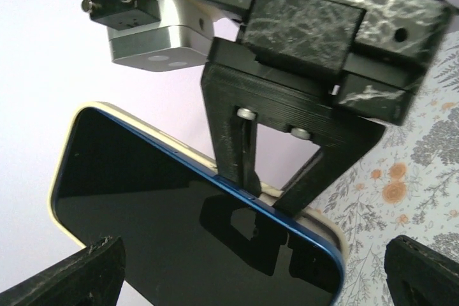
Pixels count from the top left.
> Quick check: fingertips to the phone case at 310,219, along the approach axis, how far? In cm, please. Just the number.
2.2
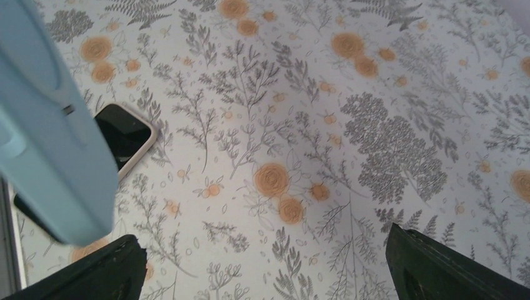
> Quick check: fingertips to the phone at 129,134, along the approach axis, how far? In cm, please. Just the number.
20.9
